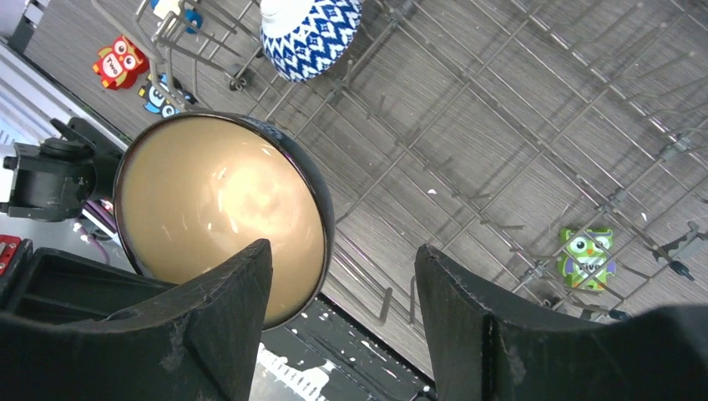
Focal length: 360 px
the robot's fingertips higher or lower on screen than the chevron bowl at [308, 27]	lower
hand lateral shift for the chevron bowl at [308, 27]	left: 34 millimeters
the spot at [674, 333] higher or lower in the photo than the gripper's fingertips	lower
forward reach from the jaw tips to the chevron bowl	256 millimeters
